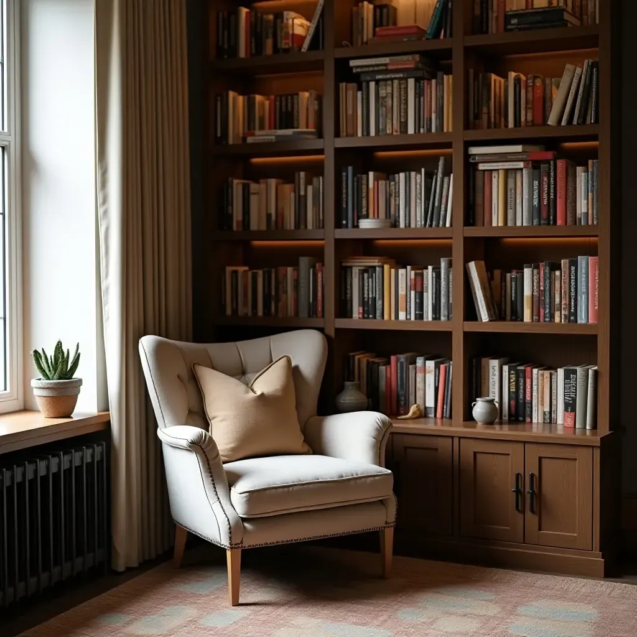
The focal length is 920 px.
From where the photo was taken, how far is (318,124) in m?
4.39

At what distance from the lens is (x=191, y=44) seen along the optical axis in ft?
14.9

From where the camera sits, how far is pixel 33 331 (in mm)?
3887

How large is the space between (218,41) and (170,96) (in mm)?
544

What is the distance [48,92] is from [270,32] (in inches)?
45.0

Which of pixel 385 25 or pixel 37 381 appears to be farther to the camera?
pixel 385 25

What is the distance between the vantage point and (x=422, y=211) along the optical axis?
13.5 feet

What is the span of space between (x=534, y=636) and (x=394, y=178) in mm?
2066

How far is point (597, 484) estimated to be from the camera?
145 inches

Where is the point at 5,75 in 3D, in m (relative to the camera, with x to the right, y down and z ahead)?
(-1.28, -1.00, 3.78)

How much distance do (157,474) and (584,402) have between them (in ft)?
6.06

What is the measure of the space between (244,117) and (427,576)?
2.30m

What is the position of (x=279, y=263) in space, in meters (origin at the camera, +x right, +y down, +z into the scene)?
(-0.20, -0.28, 4.68)

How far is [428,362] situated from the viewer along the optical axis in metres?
4.18

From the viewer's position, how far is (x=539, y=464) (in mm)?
3779

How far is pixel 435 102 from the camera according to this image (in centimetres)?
406

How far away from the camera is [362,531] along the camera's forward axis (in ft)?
11.6

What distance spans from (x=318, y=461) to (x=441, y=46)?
1.85 m

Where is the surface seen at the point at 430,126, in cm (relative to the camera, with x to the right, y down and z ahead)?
(49, -85, 408)
